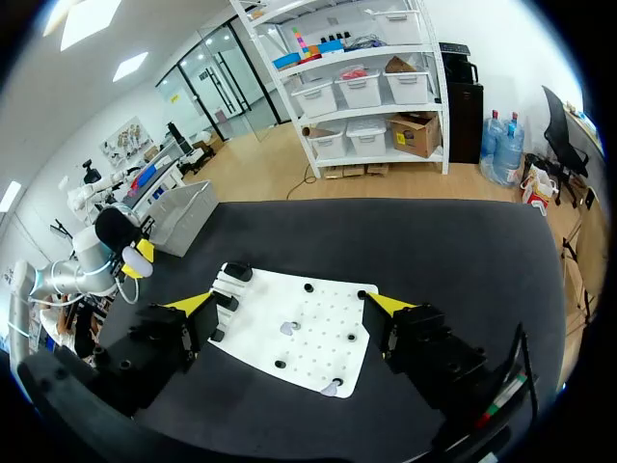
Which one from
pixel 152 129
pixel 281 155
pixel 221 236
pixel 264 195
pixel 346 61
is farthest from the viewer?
pixel 152 129

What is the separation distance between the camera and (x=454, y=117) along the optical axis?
1.013m

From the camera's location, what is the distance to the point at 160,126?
3.325m

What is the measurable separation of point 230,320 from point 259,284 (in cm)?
8.2

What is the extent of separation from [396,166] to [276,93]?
2.653 metres

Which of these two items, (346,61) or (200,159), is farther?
(200,159)

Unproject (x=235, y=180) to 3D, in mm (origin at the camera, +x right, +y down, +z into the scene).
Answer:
(-773, -559, 2463)

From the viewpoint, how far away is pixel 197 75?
2.835m

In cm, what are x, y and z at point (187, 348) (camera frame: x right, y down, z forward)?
(-4.6, 5.2, 6.5)

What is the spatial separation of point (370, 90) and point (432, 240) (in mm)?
1212

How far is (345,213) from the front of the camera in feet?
1.242

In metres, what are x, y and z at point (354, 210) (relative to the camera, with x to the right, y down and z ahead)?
(0.108, -0.027, 0.375)

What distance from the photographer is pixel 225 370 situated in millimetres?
244

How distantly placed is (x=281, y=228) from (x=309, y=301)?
18.0cm

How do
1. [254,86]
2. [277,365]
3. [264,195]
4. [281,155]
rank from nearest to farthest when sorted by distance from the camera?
1. [277,365]
2. [264,195]
3. [281,155]
4. [254,86]

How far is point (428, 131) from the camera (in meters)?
1.102

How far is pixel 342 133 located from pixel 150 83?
442.5cm

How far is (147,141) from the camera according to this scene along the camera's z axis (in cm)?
314.4

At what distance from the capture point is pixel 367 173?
163.0 centimetres

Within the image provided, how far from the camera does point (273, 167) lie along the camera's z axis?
7.627 ft

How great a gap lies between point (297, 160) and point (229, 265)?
2.036m

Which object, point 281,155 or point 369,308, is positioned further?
point 281,155

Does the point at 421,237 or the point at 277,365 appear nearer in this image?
the point at 277,365
